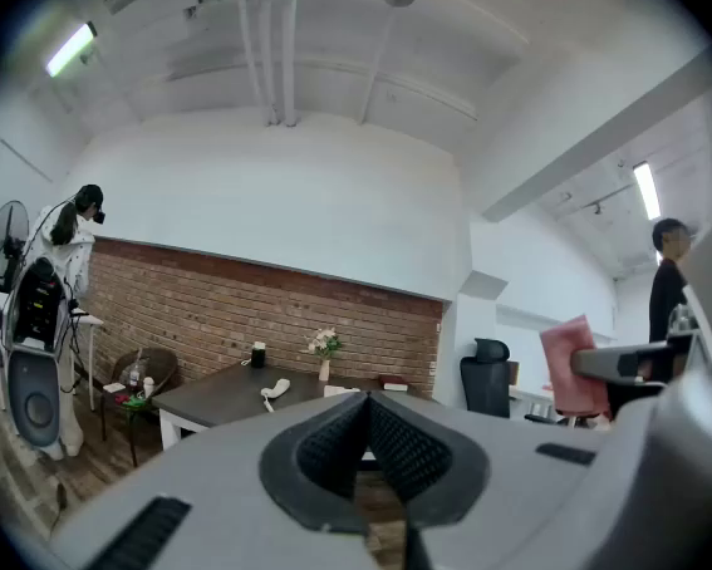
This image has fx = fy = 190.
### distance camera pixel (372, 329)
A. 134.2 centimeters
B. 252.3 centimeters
A. 134.2 centimeters

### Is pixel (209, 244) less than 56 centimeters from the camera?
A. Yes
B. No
B. No

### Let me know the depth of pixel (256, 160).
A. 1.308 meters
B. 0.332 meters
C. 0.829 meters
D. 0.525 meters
A. 1.308 meters

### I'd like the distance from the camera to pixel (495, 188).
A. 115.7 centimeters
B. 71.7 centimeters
A. 115.7 centimeters

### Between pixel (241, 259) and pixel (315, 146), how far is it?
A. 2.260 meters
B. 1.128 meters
B. 1.128 meters

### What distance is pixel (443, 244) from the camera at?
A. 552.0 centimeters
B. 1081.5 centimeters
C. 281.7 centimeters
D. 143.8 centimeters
D. 143.8 centimeters

